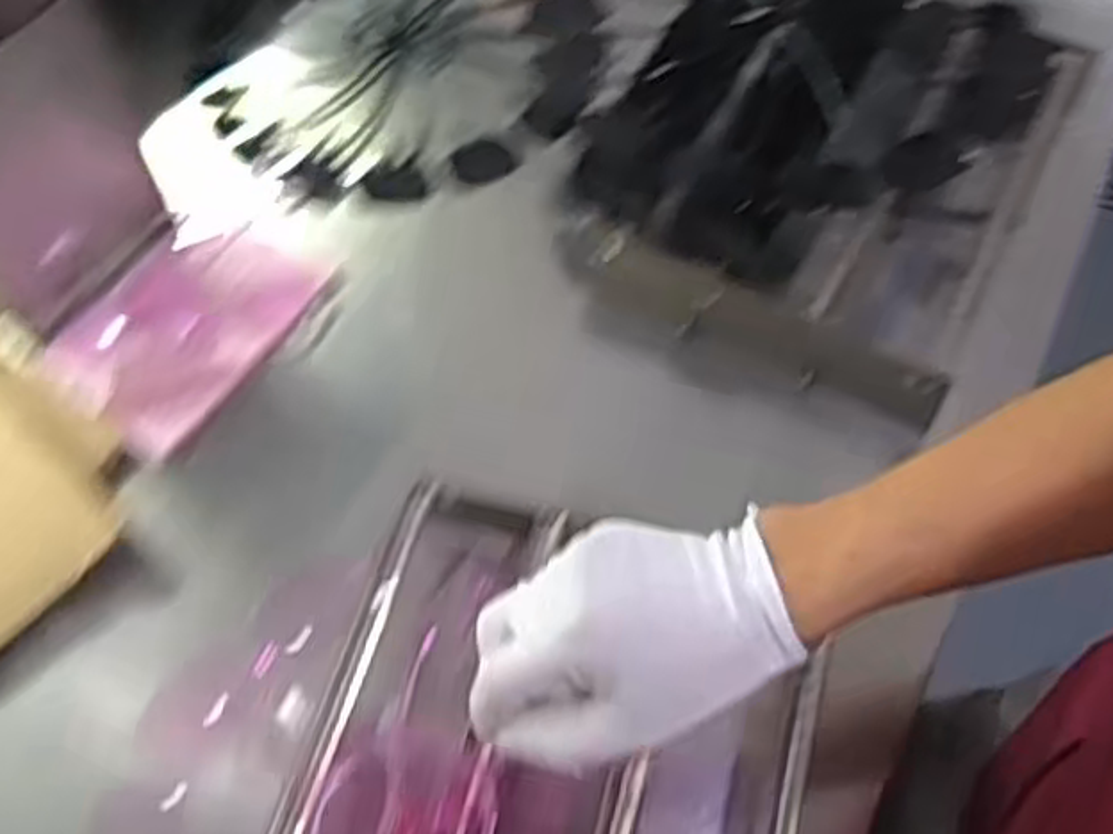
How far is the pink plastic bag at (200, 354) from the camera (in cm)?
78.1
